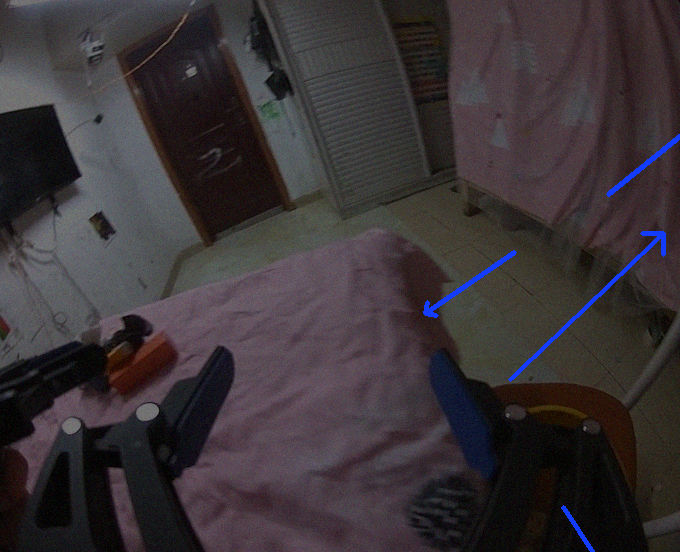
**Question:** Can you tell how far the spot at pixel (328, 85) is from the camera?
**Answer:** 1.59 m.

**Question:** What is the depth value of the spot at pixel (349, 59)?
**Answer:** 1.52 m.

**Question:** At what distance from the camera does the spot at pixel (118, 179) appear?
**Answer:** 1.73 m.

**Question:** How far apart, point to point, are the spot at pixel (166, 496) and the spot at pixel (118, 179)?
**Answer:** 2.50 m.

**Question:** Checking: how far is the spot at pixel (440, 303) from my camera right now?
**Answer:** 0.39 m.

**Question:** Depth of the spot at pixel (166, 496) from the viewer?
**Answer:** 0.04 m.

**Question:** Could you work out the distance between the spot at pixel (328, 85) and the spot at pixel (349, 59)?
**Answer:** 0.24 m.

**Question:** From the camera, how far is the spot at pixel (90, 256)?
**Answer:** 1.23 m.

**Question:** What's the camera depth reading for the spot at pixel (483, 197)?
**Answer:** 1.51 m.

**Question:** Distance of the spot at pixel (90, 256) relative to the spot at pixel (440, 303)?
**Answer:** 1.76 m.

